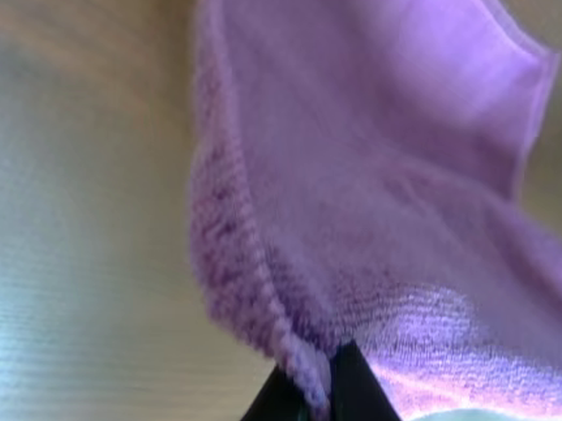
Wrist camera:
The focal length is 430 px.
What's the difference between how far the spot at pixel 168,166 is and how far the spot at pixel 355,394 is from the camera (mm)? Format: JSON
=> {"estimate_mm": 155}
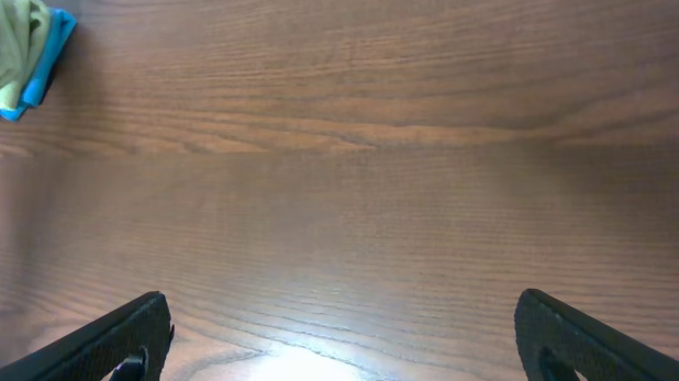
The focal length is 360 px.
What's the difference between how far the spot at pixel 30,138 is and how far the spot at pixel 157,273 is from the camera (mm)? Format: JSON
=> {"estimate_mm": 111}
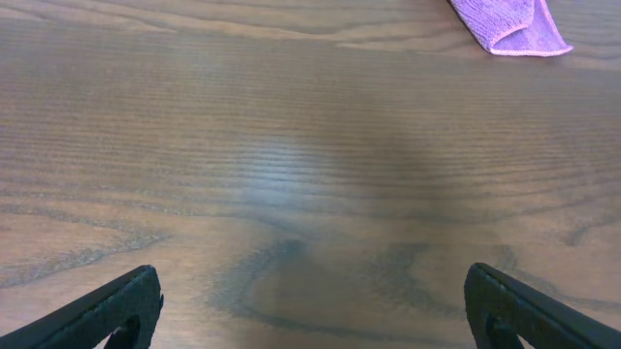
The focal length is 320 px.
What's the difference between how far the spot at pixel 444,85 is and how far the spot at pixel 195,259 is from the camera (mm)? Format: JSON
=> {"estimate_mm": 93}
